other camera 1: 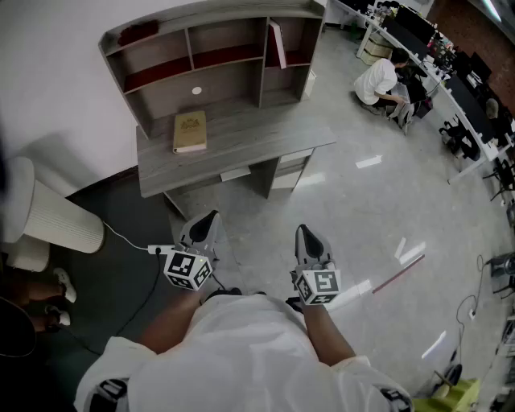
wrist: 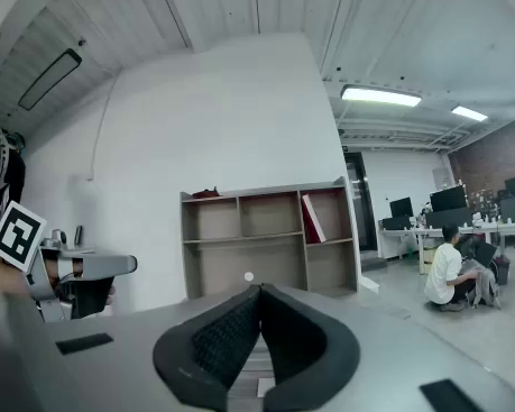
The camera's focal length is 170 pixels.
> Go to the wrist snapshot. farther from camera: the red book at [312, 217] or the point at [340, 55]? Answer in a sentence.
It's the point at [340, 55].
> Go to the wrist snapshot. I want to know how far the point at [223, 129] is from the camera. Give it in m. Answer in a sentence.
I'd say 1.065 m.
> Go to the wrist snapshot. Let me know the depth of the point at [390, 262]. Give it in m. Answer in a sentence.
I'd say 3.279 m.
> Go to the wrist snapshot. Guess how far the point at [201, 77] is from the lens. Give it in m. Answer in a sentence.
It's roughly 1.154 m from the lens.
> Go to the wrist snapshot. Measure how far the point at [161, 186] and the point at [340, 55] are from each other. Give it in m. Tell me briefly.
Looks like 2.316 m.
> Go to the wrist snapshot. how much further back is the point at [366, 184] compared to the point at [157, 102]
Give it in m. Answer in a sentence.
It's 2.529 m farther away.
